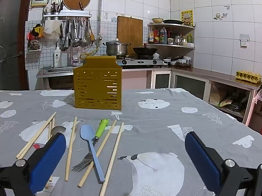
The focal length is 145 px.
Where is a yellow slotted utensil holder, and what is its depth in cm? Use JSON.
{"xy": [98, 86], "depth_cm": 43.6}
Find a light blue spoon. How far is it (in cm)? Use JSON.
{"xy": [91, 145], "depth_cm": 25.7}
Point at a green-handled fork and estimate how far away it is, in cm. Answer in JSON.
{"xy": [100, 128], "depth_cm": 32.0}
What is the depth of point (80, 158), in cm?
22.7
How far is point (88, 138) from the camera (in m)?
0.286
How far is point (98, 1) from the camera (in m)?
1.638
